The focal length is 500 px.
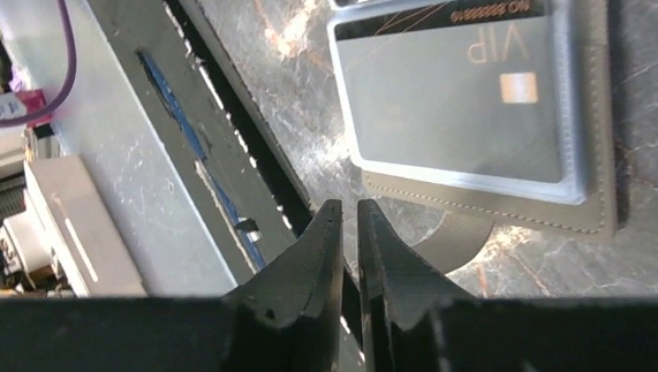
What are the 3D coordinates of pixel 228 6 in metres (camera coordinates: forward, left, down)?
(0.261, 0.053, -0.096)

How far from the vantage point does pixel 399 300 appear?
0.077 metres

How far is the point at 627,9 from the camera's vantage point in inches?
4.63

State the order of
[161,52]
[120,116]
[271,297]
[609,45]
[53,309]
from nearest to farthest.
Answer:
[53,309] → [271,297] → [609,45] → [161,52] → [120,116]

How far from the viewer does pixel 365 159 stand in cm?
20.2

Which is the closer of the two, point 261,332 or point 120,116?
point 261,332

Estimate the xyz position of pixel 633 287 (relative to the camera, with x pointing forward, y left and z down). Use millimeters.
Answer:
(145, -91, 30)

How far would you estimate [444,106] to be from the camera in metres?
0.158

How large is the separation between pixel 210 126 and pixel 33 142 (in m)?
0.583

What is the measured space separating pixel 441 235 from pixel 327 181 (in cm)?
7.2

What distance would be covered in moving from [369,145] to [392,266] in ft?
0.350

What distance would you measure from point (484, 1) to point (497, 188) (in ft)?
0.188

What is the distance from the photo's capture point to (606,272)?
150 mm

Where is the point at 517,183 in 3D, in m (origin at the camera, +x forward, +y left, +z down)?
(0.147, -0.057, -0.001)

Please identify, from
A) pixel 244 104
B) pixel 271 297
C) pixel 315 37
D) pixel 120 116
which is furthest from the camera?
pixel 120 116

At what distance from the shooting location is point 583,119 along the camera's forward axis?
0.133m

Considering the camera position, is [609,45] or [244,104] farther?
[244,104]

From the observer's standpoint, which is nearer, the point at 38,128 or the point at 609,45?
the point at 609,45

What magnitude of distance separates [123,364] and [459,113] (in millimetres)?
138

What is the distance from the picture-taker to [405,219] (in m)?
0.215

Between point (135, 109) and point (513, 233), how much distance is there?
1.150 feet

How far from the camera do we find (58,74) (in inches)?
24.07

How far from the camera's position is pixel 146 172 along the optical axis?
46.6 centimetres
